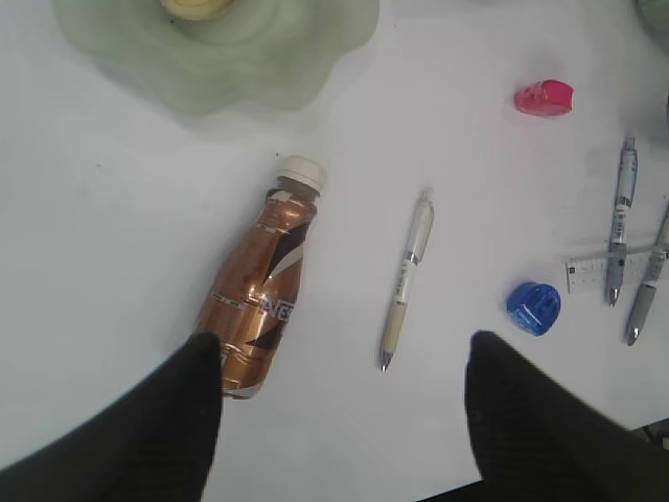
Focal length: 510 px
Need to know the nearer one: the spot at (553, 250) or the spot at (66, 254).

The spot at (66, 254)

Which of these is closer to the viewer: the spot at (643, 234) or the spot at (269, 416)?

The spot at (269, 416)

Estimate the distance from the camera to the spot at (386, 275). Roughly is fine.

~0.41 meters

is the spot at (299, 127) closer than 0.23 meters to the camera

No

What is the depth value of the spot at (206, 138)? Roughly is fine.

~0.38 meters

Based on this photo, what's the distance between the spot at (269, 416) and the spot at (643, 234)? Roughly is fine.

~0.36 meters

